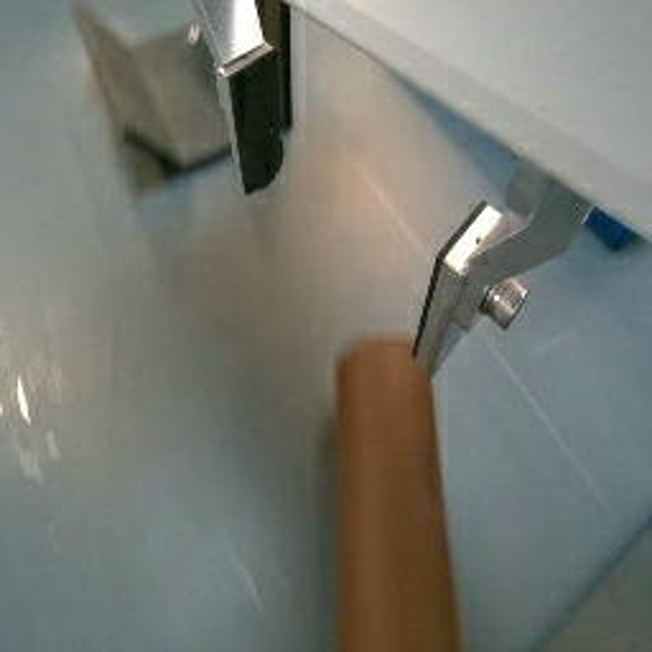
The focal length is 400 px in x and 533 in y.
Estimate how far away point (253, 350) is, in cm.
19.9
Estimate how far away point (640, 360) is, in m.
0.203
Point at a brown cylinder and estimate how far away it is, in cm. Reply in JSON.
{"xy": [396, 564], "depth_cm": 12.3}
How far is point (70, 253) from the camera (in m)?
0.222
